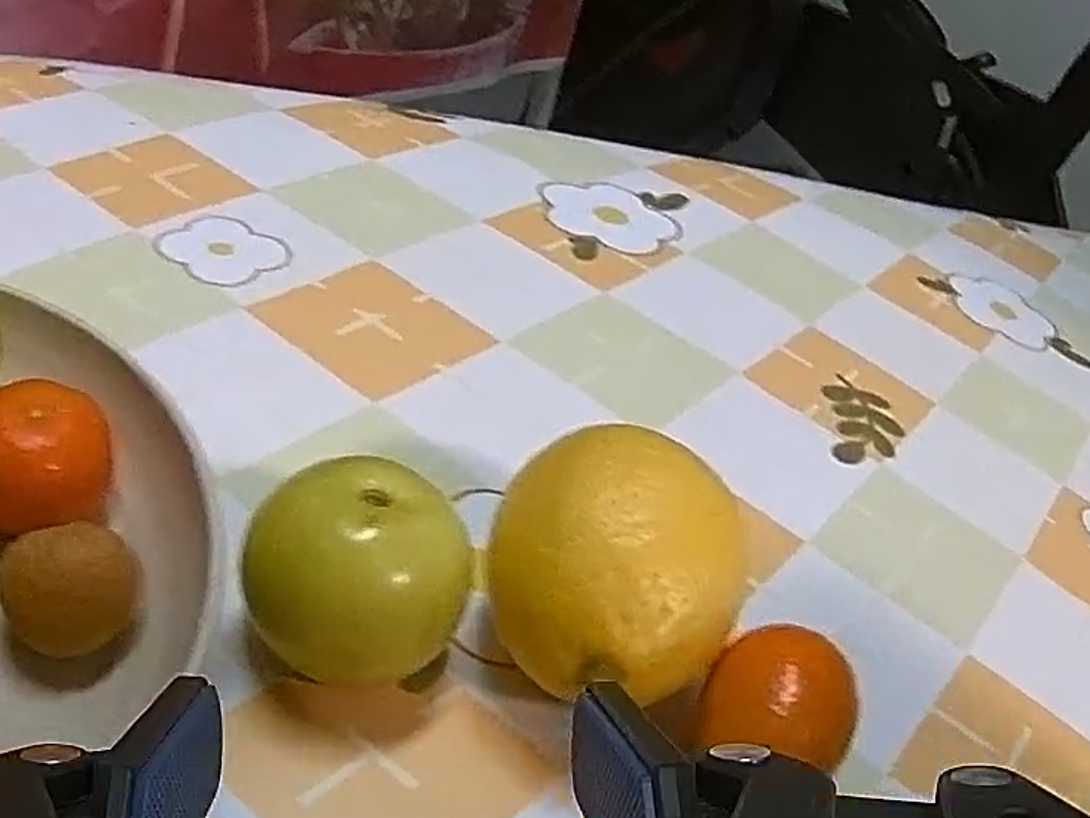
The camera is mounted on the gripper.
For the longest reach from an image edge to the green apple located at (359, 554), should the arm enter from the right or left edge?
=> right
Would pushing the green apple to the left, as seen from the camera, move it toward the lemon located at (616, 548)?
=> no
